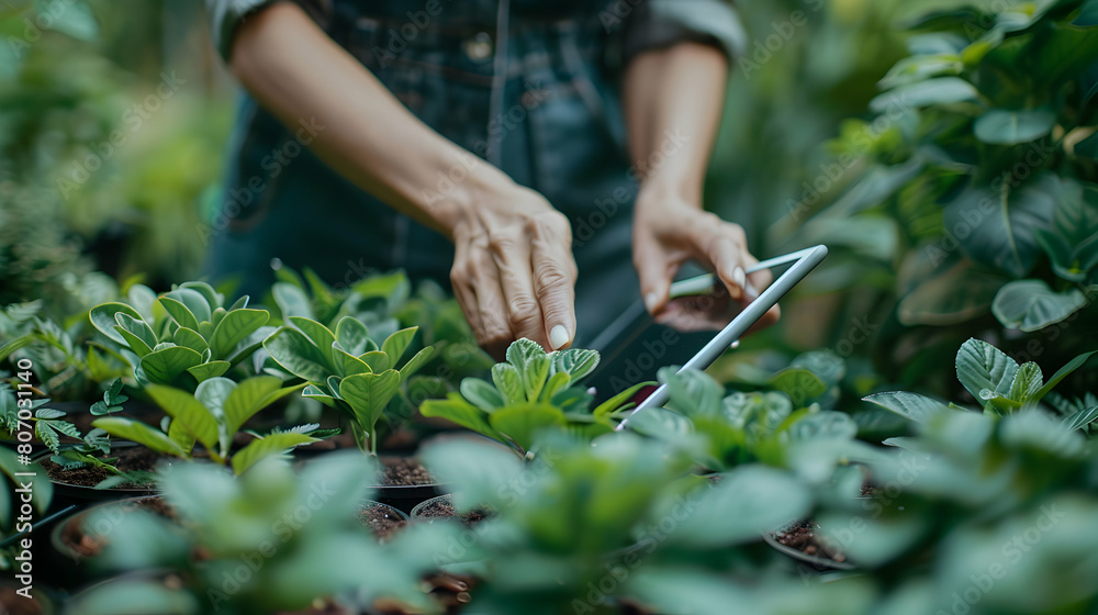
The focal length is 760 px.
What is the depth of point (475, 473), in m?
0.37
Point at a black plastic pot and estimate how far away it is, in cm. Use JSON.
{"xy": [806, 557], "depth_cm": 44.9}
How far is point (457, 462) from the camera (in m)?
0.37
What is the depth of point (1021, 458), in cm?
34.2
